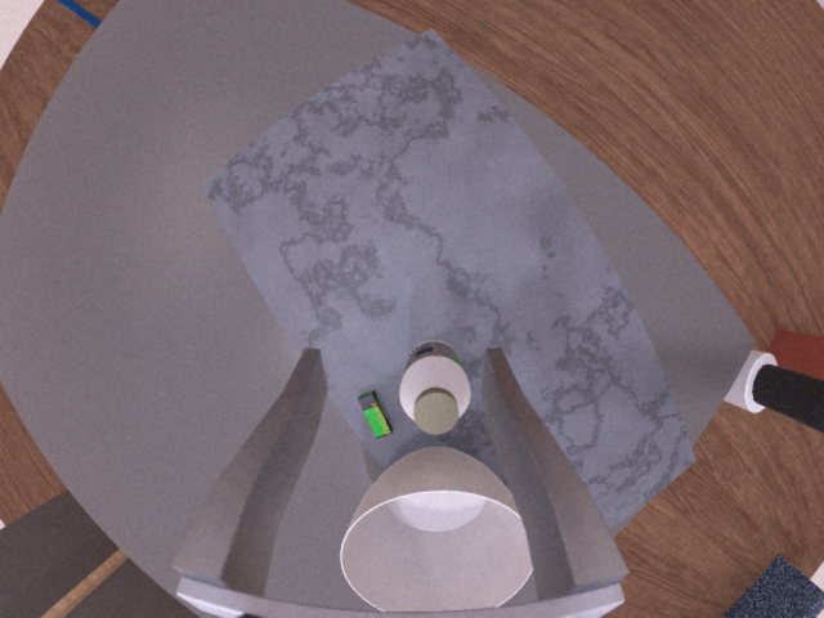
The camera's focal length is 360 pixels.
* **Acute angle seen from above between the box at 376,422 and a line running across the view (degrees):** 67
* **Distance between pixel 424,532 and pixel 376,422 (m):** 0.161
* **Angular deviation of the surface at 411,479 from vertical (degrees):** 3
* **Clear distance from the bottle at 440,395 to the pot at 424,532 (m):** 0.042
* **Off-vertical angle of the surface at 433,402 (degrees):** 90
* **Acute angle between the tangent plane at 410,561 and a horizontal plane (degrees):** 77
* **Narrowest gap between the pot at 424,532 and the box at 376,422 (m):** 0.028
